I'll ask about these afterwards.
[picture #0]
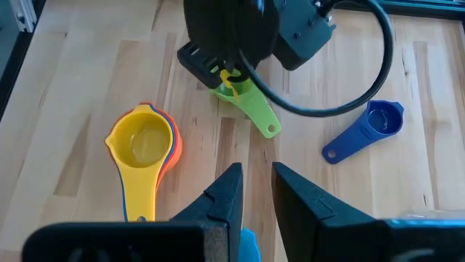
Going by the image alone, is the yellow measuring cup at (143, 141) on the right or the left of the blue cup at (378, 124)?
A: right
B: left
B: left
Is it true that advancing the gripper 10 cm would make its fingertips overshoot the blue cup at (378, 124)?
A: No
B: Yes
A: No
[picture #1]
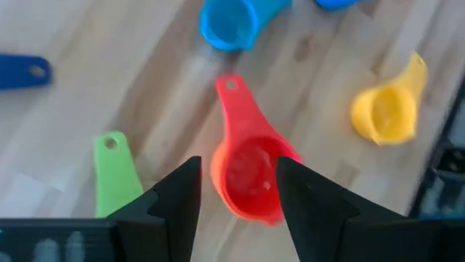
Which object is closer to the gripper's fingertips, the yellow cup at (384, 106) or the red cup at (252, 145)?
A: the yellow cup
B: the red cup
B: the red cup
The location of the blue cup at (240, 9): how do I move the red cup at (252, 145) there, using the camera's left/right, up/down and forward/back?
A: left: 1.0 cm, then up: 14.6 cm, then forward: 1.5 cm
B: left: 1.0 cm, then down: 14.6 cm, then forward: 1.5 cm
A: left: 1.0 cm, then up: 14.6 cm, then forward: 1.5 cm
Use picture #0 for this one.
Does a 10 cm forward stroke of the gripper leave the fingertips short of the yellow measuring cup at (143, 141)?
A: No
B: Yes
B: Yes
